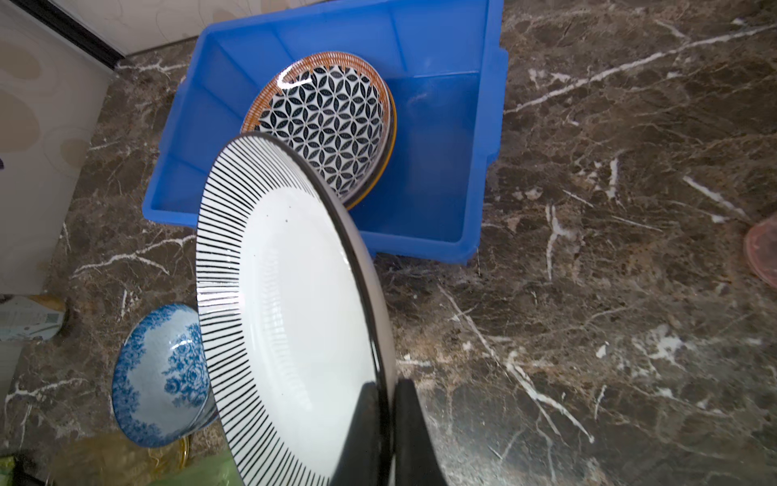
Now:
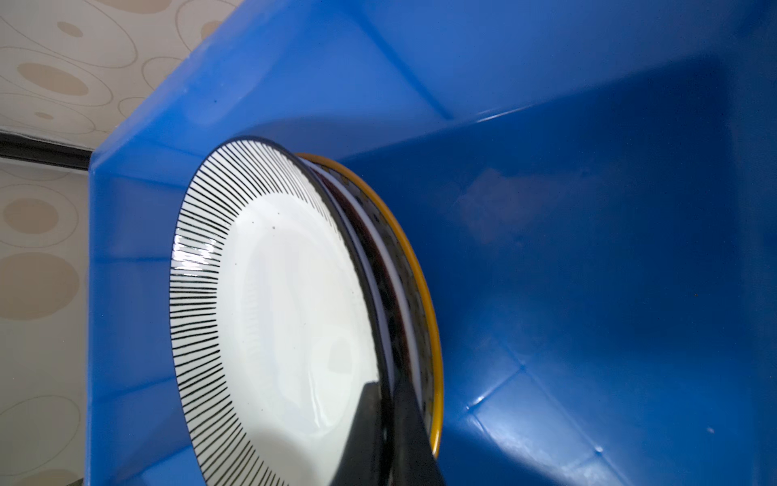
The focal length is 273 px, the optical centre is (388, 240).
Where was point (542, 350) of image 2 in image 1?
[421, 152]
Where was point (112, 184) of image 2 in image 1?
[215, 45]
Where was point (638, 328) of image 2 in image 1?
[450, 142]
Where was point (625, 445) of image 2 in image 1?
[440, 176]
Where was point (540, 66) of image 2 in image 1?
[435, 56]
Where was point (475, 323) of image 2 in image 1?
[400, 146]
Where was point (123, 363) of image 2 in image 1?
[189, 143]
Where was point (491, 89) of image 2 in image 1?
[421, 61]
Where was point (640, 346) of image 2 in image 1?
[449, 147]
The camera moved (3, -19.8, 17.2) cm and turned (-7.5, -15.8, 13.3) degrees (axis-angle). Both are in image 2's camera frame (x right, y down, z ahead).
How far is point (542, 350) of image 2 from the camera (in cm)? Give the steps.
In image 1: (421, 152)
Lens distortion: small
Without the rotation = (421, 152) rotated by (7.5, 15.8, -13.3) degrees = (477, 88)
Shift in y = 88 - 350 = -262 px
Pixels from centre = 88 - 240 = -152 px
Depth = (focal length * move down - pixels from centre * move ahead) / shift = (273 * (-19.8) - (-152) * 17.2) / (-262) = (-5405.4 - (-2614.4)) / (-262) = -2791 / (-262) = 10.7 cm
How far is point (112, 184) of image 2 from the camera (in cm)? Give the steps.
In image 1: (215, 45)
Lens distortion: small, but non-square pixels can throw off triangulation
Estimated depth ~ 20.5 cm
